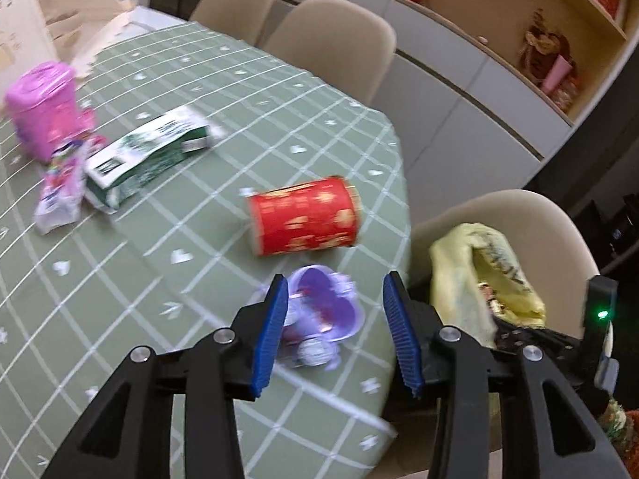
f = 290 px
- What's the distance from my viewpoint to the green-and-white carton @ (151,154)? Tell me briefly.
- Approximately 22.7 cm.
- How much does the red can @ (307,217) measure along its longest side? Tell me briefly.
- It comes to about 8.9 cm.
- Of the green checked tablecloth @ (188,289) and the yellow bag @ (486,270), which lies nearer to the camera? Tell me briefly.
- It's the green checked tablecloth.
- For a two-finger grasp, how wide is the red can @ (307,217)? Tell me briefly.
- I'd estimate 5.7 cm.
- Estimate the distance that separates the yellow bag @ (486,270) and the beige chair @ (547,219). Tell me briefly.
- About 14.2 cm apart.
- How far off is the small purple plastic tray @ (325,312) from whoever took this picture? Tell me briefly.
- The camera is 22.0 cm from the small purple plastic tray @ (325,312).
